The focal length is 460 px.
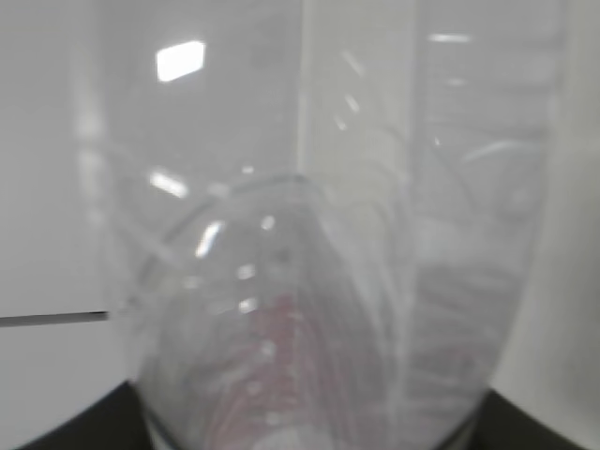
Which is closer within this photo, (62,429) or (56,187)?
(62,429)

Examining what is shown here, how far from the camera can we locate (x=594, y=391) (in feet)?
0.620

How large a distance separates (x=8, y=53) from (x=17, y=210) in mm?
111

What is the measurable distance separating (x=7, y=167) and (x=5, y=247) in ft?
0.203

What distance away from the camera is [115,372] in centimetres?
37.1

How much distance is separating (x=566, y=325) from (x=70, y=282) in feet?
1.081

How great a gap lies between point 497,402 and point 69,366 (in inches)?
14.47

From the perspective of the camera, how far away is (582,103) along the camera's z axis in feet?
0.617

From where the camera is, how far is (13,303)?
14.14 inches

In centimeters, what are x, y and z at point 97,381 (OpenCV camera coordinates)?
(-16.0, 13.6, 36.9)

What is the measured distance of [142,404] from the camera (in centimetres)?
7.6

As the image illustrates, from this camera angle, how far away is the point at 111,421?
0.233 feet

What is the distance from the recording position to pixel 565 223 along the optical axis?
7.96 inches

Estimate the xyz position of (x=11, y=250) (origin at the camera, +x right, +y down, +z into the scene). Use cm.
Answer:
(-21.8, 3.1, 35.2)

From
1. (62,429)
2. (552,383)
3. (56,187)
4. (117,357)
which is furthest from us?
(117,357)

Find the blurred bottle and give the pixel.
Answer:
(320,282)

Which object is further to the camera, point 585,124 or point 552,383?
point 552,383

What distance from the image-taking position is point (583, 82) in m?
0.187
